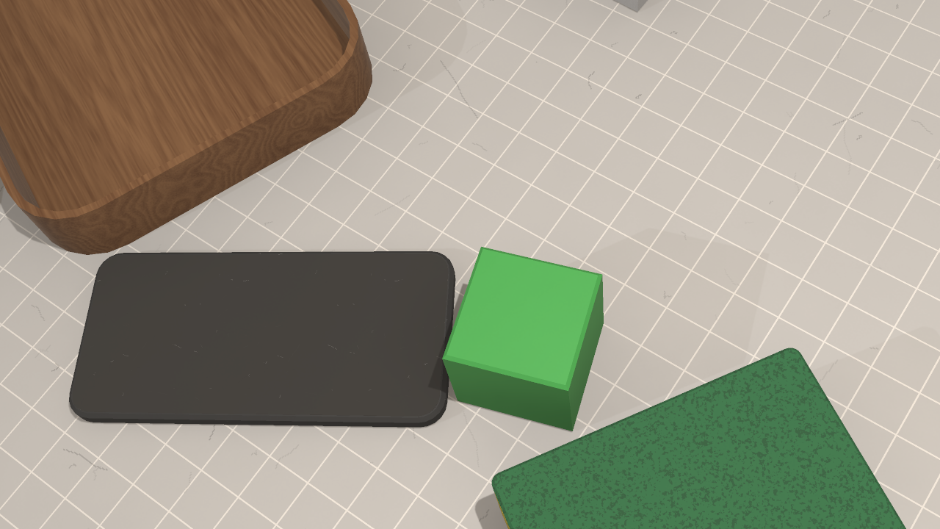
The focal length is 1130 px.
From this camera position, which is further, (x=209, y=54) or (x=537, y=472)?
(x=209, y=54)

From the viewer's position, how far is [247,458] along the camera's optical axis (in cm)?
42.0

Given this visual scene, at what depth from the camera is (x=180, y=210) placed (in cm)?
46.9

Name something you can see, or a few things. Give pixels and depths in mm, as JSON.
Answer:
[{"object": "phone", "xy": [267, 339], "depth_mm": 432}]

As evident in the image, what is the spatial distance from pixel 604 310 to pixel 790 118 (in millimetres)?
114

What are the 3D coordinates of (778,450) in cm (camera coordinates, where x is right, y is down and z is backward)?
(9.9, 6.0, -36.1)

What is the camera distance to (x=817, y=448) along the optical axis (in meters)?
0.360

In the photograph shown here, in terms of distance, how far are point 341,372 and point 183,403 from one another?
0.200 ft

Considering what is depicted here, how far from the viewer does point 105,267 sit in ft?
1.491

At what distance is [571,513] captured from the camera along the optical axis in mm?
360

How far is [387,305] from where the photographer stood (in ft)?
1.419

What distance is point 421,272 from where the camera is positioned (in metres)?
0.437

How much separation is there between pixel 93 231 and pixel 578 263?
19.4 centimetres

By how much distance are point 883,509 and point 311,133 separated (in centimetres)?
26.7

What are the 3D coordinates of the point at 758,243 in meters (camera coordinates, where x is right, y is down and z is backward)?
(0.112, -0.008, -0.435)

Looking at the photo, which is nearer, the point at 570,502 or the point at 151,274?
the point at 570,502

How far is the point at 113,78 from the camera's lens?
0.505 m

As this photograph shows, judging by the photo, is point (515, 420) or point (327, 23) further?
point (327, 23)
